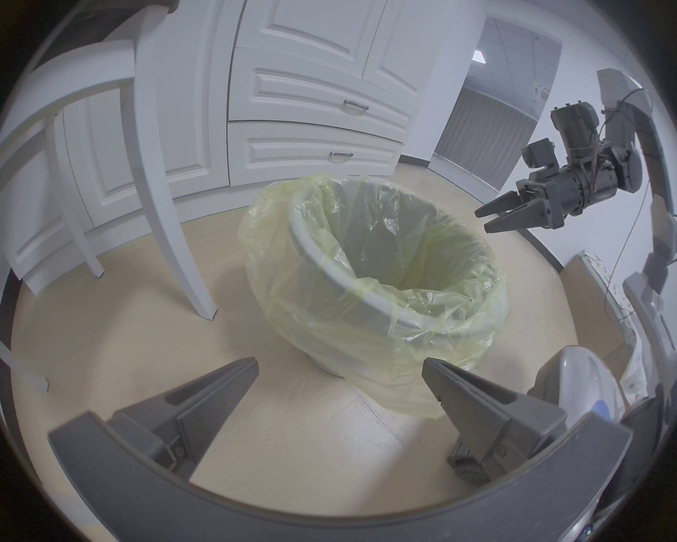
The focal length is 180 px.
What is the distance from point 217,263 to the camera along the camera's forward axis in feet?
1.221

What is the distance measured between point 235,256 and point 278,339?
23.3 cm

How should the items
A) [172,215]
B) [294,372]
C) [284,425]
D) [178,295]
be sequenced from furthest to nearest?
[178,295] → [294,372] → [284,425] → [172,215]

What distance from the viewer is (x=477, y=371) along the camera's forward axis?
0.335m

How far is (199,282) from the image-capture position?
0.751ft

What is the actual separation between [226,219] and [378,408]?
594 mm

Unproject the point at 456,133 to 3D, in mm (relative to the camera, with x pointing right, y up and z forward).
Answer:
(3419, 3995, 3908)

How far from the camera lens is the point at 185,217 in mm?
426

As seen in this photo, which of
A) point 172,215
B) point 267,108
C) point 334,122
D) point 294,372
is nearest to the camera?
point 172,215

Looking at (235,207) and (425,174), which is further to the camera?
(425,174)

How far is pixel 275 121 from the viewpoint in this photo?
396 millimetres

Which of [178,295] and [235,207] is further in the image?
[235,207]

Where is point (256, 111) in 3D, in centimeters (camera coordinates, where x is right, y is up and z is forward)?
(-20.5, 40.5, 34.5)

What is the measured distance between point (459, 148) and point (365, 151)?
227.28 inches

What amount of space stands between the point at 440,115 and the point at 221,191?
94.91 inches

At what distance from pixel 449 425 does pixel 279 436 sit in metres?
0.298

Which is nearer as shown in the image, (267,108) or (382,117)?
(267,108)

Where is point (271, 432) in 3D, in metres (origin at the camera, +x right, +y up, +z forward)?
(-0.094, -0.228, 0.198)

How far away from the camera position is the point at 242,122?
347 millimetres

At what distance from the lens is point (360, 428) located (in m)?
0.227

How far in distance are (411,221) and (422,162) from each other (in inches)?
95.34

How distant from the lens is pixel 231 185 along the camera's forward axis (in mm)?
455

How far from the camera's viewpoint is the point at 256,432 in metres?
0.192
